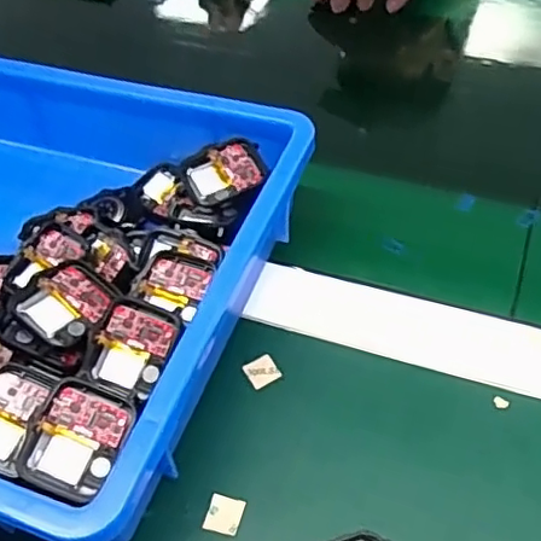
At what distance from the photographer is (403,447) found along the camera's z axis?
32.3 cm

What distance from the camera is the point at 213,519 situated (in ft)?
0.994

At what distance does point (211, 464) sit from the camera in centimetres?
31.9

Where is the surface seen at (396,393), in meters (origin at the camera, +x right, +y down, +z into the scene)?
(0.064, 0.062, 0.340)

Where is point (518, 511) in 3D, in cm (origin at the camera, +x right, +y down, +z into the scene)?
(11.0, 10.7, 29.7)

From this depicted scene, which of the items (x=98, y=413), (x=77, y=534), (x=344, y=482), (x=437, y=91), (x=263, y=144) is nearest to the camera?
(x=77, y=534)

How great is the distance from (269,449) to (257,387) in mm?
34

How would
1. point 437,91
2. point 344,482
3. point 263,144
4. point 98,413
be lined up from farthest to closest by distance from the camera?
point 437,91
point 263,144
point 344,482
point 98,413

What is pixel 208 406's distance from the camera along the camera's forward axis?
338mm

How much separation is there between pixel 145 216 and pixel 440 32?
86.9 centimetres

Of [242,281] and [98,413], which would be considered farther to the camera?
[242,281]

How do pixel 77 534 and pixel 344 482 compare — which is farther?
pixel 344 482

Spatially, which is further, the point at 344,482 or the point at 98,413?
the point at 344,482

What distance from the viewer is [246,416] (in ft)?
1.103

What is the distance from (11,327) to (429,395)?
0.660ft

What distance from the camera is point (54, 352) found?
11.95 inches

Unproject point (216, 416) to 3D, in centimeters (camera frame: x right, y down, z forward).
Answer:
(-2.6, 7.2, 33.5)

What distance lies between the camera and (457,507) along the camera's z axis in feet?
0.988

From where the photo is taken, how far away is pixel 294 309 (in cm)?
39.2

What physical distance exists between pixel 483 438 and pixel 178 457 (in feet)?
0.475

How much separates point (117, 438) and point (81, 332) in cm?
5.9

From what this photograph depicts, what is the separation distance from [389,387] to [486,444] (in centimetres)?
5.4

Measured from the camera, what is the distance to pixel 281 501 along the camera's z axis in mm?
309
